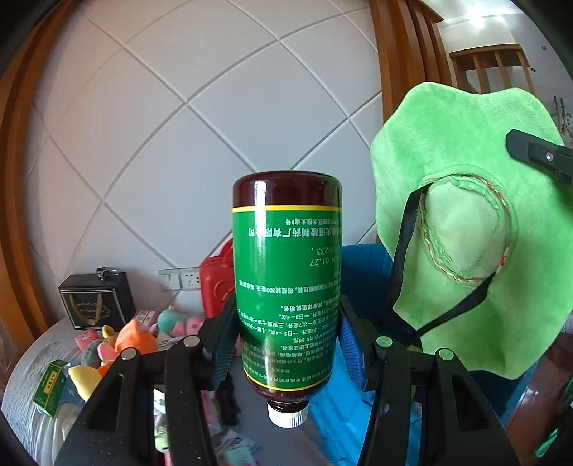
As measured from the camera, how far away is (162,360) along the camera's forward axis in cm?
6.8

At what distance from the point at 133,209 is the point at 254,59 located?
641 millimetres

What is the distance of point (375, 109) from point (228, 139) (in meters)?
0.610

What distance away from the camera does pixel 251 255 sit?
85mm

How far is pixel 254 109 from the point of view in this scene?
0.609 meters

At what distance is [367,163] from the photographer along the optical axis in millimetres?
793

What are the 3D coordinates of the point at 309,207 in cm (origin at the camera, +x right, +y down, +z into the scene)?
(0.9, -1.3, 7.9)

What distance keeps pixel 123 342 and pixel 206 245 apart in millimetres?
422

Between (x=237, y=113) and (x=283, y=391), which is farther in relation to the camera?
(x=237, y=113)

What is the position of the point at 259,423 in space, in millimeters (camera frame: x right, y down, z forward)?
(-55, 377, 343)

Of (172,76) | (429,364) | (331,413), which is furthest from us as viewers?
(172,76)

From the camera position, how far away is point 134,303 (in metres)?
0.646

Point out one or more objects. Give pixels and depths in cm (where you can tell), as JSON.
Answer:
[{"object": "round grey table", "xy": [25, 387]}, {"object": "blue crate", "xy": [362, 287], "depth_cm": 63.4}, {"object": "green medicine box", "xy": [50, 387]}, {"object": "black gift box", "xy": [95, 303]}, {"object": "red toy suitcase", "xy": [217, 283], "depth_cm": 56.2}, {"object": "brown medicine bottle", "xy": [287, 283], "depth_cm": 8.2}]

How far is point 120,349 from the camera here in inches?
12.07

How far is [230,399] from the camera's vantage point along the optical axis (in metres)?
0.379

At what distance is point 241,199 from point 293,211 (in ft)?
0.072

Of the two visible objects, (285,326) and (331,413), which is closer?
(285,326)

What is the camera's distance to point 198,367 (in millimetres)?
67
